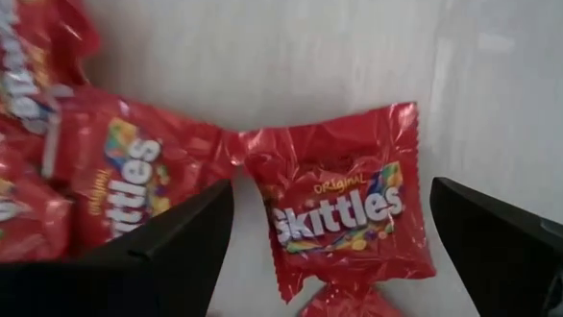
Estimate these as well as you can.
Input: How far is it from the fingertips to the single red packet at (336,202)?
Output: 0.7 centimetres in a straight line.
